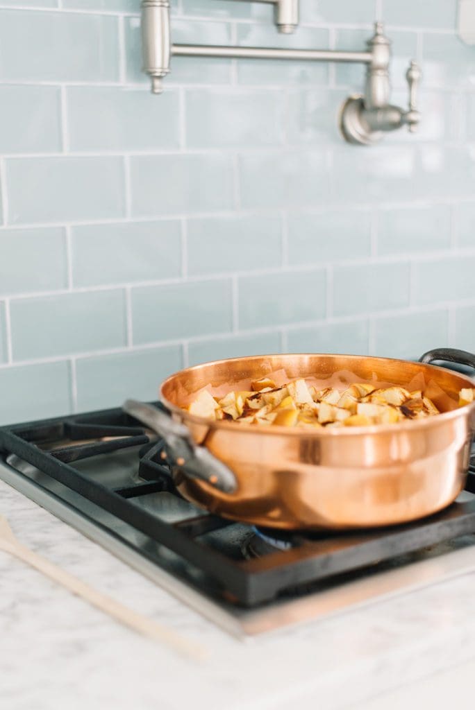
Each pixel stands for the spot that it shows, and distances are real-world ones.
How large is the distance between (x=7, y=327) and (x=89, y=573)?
514mm

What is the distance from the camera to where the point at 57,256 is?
4.06 ft

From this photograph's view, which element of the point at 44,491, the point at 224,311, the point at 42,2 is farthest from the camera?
the point at 224,311

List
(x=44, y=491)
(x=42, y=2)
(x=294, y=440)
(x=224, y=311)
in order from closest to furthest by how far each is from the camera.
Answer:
(x=294, y=440) < (x=44, y=491) < (x=42, y=2) < (x=224, y=311)

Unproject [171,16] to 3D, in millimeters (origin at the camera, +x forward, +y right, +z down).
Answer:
(1250, -94, -486)

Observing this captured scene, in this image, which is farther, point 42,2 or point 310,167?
point 310,167

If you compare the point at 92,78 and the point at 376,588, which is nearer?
the point at 376,588

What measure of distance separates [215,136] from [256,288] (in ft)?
0.82

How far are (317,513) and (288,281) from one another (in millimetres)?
718

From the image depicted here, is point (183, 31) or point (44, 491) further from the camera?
point (183, 31)

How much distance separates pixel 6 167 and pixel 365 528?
705 millimetres

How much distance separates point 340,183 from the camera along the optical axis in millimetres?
1456

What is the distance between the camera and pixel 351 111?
1426mm

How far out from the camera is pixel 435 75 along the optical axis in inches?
59.6

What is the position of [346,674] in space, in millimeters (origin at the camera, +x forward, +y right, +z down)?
(657, 82, 242)

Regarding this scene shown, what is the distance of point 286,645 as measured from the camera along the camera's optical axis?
27.0 inches

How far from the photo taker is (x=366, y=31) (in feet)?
4.69

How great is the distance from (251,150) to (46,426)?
533 millimetres

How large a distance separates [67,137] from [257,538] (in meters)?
0.64

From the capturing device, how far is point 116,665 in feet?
2.16

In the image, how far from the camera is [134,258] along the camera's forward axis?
4.25 ft

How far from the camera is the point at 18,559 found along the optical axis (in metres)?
0.85

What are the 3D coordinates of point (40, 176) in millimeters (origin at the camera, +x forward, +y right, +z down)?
(1201, -272, -247)
